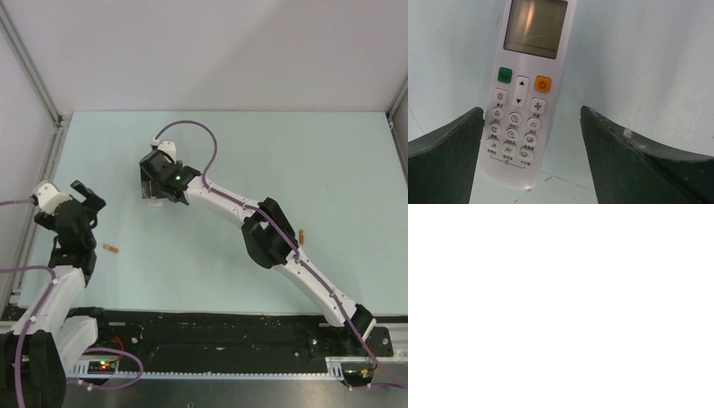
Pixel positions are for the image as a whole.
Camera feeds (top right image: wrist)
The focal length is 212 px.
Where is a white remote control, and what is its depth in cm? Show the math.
Position in the image: (533, 57)
Edge pixels: (493, 72), (559, 87)
Span in pixels = √((559 − 493)² + (87 − 72)²) = 68 px
Real span ≈ 4.4 cm
Distance = focal length × real span / span in pixels = 212 × 4.4 / 68 = 13.7 cm
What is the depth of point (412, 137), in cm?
18.8
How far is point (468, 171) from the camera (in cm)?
10.7
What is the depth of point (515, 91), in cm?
13.5
